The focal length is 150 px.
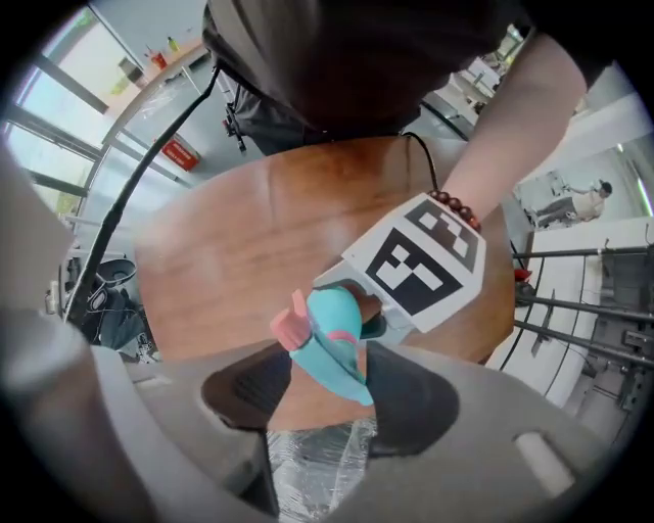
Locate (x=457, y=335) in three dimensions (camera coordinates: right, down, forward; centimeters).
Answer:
(28.7, 16.2, 26.5)

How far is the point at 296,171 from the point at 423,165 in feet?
0.879

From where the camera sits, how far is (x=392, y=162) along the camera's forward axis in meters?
0.267

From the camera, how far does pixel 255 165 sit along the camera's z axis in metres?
0.258

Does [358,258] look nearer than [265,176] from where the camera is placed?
Yes

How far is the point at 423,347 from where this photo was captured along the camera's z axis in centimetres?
26.1

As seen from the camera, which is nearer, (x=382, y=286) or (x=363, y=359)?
(x=382, y=286)

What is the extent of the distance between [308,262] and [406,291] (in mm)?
180

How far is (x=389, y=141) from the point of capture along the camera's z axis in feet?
0.881

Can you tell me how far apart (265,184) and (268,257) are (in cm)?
13.9

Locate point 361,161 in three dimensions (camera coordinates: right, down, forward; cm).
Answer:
(6.4, -19.7, 26.5)

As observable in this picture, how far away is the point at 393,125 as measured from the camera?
238 millimetres

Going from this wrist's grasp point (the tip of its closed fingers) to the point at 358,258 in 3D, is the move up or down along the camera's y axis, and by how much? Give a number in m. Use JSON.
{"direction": "up", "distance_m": 0.056}

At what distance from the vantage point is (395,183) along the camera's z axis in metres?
0.266

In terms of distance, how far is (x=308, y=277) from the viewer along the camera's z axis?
25.6 cm

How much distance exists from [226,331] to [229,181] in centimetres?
29.3

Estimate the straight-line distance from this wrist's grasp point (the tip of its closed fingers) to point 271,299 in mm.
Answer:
172

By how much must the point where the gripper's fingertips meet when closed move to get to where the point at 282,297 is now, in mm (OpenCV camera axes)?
(-71, 7, 147)

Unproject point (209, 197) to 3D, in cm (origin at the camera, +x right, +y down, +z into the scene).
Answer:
(-23.9, -13.2, 25.2)

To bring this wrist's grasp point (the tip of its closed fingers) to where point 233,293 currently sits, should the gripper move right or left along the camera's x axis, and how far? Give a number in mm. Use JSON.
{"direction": "left", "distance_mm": 164}

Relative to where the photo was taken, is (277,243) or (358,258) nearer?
(358,258)

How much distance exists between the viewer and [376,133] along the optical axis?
260 mm

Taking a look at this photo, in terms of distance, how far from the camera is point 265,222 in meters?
0.256

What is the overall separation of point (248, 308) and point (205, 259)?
12.7cm

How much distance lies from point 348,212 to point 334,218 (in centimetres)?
2.7
